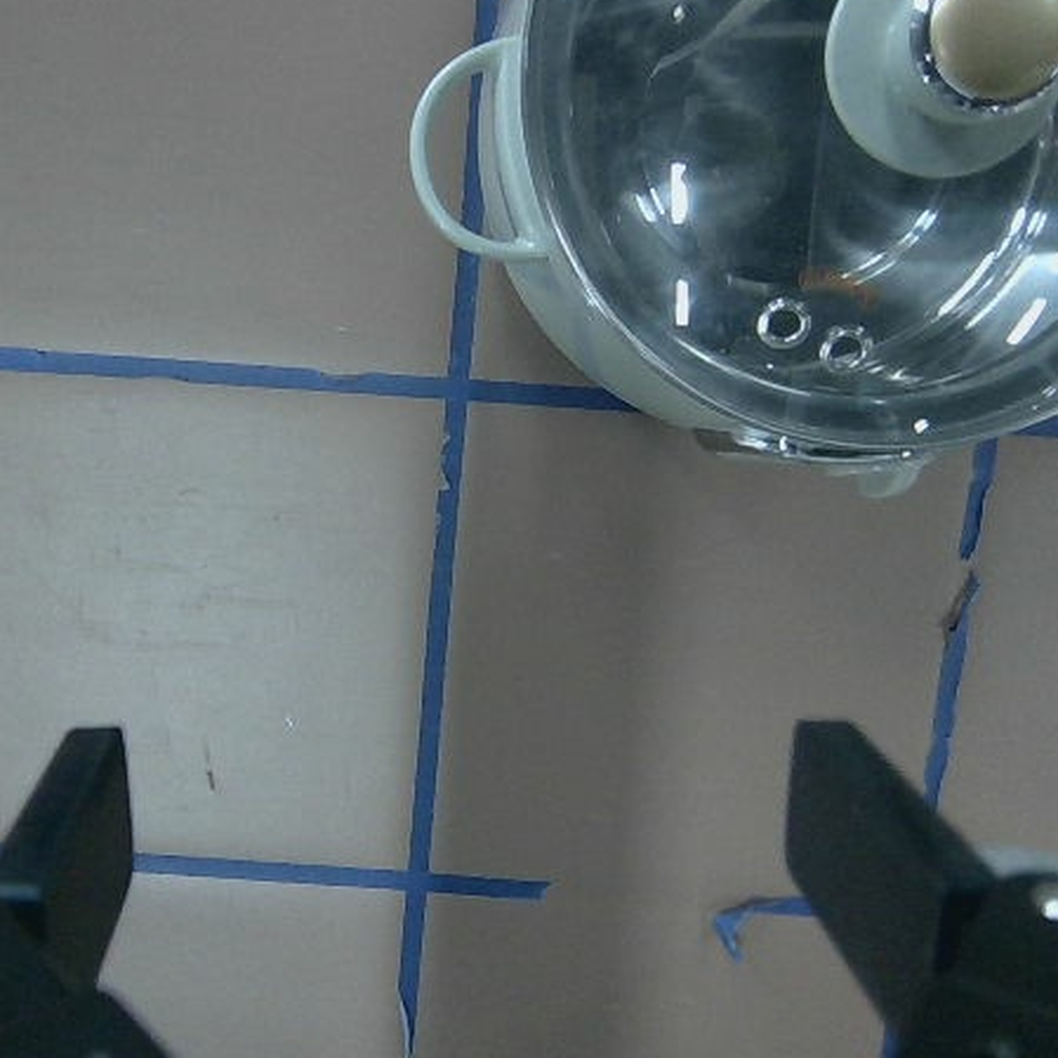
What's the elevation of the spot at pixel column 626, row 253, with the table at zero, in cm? Its height is 12.1 centimeters.
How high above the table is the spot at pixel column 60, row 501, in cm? Its height is 0.0 centimeters.
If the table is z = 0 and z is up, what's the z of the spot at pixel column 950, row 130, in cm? Its height is 18.2 centimeters.
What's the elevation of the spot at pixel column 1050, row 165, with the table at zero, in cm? It's 9.9 centimeters up.
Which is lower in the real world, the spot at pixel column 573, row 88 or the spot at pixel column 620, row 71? The spot at pixel column 620, row 71 is lower.
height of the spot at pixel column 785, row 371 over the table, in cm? It's 12.5 centimeters up.
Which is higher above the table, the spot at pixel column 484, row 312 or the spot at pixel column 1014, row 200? The spot at pixel column 1014, row 200 is higher.
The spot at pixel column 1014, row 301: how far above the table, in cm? It's 11.0 centimeters up.
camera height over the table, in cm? It's 49.8 centimeters up.
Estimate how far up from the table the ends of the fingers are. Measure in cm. The tips are 34.6 centimeters up.
